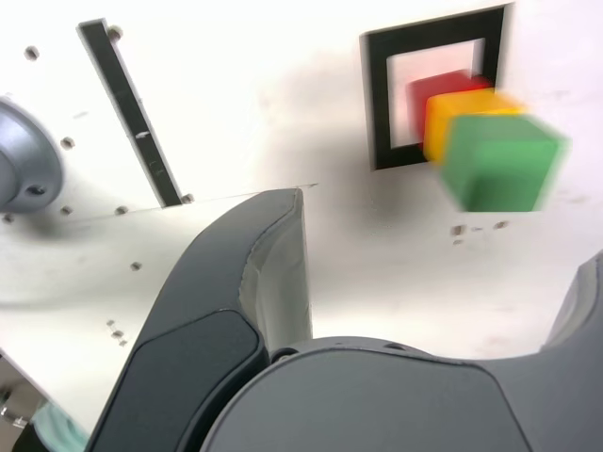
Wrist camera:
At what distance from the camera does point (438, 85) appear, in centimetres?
approx. 25.3 centimetres
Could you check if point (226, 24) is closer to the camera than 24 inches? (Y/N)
Y
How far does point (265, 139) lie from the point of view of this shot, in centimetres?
approx. 29.5 centimetres
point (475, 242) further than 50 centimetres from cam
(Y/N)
N
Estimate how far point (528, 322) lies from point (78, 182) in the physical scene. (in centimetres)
approx. 49.0 centimetres
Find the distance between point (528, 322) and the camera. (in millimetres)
approx. 420 millimetres
